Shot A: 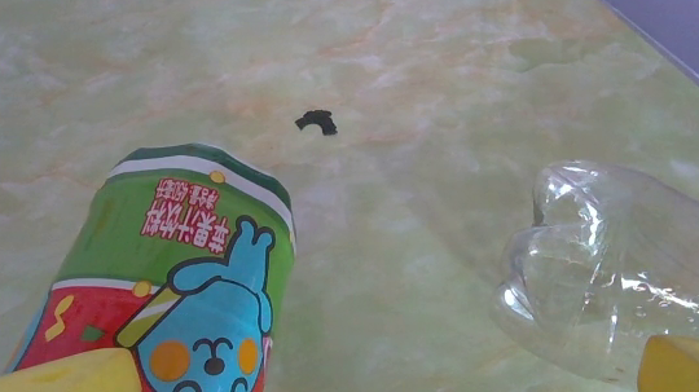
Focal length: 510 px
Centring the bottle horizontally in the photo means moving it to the right.
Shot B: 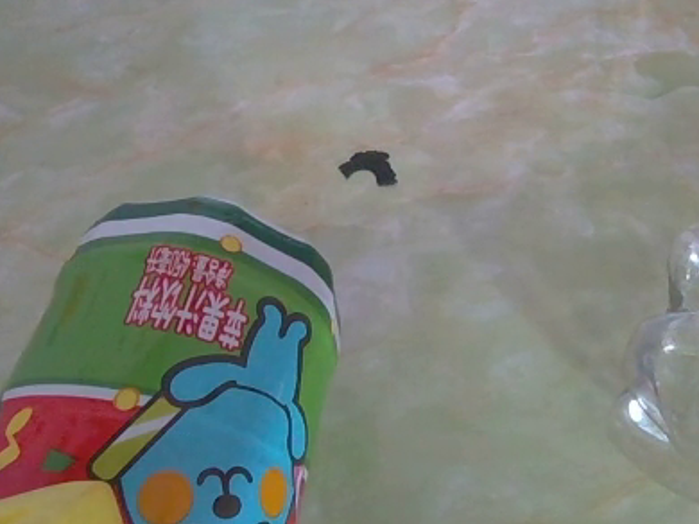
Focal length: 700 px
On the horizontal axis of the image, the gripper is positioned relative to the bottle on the right.
